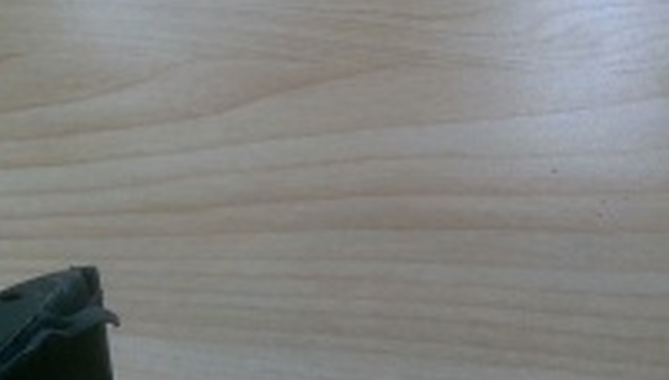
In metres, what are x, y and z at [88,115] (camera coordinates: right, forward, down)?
(-0.064, 0.198, -0.019)

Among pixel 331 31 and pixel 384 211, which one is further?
pixel 331 31

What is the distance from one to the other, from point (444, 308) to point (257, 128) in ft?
0.233

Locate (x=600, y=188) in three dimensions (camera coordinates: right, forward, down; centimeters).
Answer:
(5.8, 15.4, 0.0)

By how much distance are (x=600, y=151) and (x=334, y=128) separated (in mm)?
63

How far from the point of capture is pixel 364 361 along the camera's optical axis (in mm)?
134

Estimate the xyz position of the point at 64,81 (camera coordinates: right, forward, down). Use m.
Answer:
(-0.074, 0.209, -0.029)

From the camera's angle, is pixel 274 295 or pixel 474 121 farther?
pixel 474 121

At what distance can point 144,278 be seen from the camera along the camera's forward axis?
15.6 cm

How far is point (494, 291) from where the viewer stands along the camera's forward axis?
140 mm

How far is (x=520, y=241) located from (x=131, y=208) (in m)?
0.089

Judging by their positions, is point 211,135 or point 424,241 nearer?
point 424,241

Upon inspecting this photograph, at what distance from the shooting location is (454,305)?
13.9 cm

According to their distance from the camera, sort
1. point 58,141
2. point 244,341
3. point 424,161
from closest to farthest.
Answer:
point 244,341, point 424,161, point 58,141

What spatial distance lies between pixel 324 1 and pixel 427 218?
9.0cm

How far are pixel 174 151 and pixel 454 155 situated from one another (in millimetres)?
68

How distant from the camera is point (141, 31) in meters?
0.221

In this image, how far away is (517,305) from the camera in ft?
0.450

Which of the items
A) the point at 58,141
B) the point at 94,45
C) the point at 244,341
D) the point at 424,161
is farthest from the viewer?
the point at 94,45

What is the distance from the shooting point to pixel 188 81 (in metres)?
0.201

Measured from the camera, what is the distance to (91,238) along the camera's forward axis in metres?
0.166

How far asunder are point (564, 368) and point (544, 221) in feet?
0.116

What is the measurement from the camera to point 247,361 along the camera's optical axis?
13.8 cm
